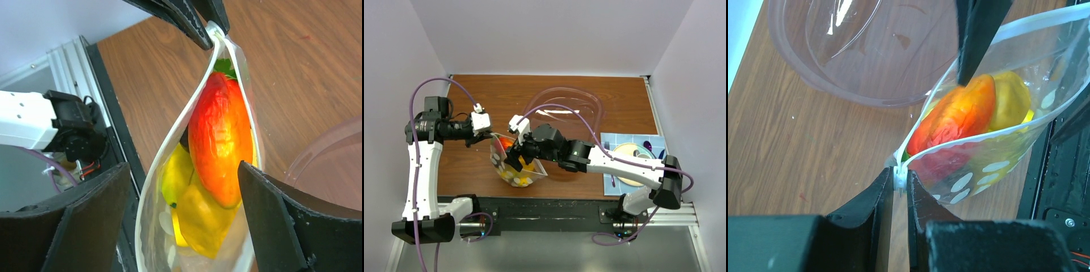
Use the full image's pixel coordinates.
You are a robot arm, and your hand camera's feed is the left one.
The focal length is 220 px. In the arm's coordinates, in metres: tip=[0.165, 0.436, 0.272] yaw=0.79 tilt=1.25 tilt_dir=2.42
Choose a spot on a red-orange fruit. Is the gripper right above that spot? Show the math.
Red-orange fruit: at (220, 136)
Going straight down, the gripper lands at: (194, 182)
Offset right in the picture ≈ 0.026 m
Offset up in the picture ≈ 0.025 m
Picture right, in the arm's axes = (cos(yaw), sin(yaw)) = (cos(0.79), sin(0.79)) = (0.704, 0.710)
Picture up, in the arm's axes = (-sin(yaw), cos(yaw)) = (-0.710, 0.704)
Move = offset right * picture right + offset up * picture up = 0.026 * (0.704, 0.710) + 0.025 * (-0.710, 0.704) = (0.001, 0.036) m
New position = tip + move = (0.165, 0.436) + (0.001, 0.036) = (0.166, 0.472) m
Length of the move = sqrt(0.001^2 + 0.036^2) = 0.036 m
Lined up (within 0.02 m)? 0.036 >= 0.02, so no
